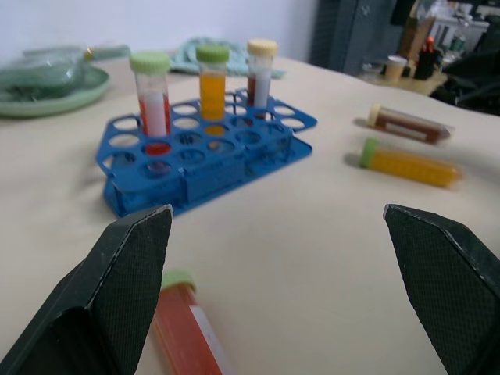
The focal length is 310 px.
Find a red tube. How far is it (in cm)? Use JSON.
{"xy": [184, 329], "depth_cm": 17.6}
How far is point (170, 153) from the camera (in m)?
0.284
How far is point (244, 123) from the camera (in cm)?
36.2
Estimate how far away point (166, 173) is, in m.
0.270
